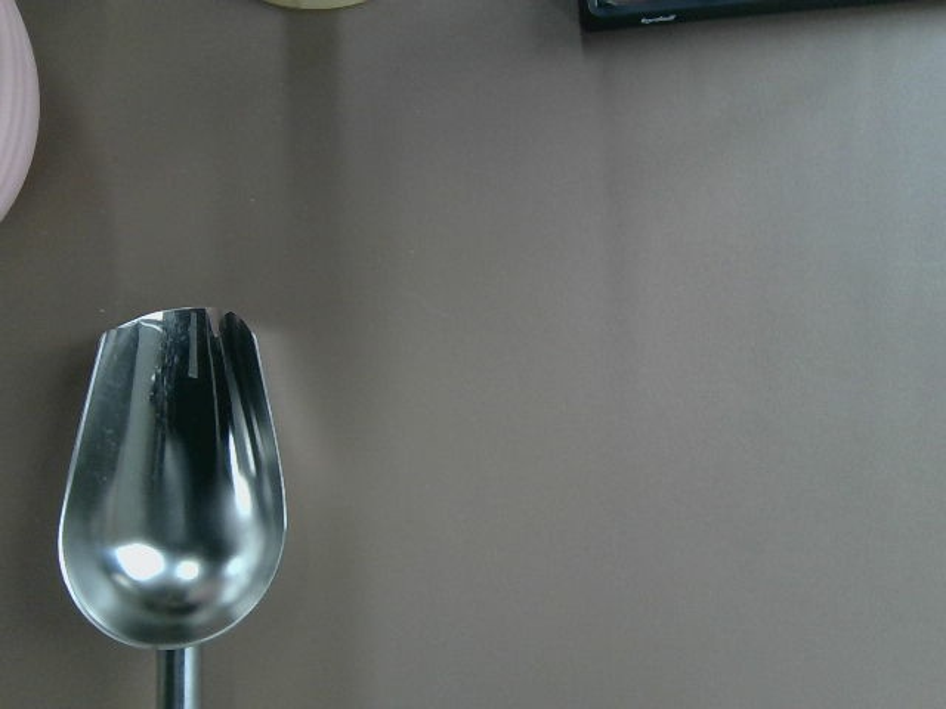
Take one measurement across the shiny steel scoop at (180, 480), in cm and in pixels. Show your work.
True size ≈ 14.6 cm
Opposite edges: (153, 647), (208, 312)
Apparent size = √((208 - 153)² + (647 - 312)²) = 339 px
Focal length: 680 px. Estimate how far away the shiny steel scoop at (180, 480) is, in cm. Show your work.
Distance from the camera = focal length × true size / apparent size = 680 × 14.6 / 339 = 29.3 cm
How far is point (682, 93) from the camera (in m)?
0.325
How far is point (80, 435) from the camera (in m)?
0.299
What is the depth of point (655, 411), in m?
0.332
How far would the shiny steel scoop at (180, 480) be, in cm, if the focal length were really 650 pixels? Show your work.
Distance from the camera = focal length × true size / apparent size = 650 × 14.6 / 339 = 28.0 cm
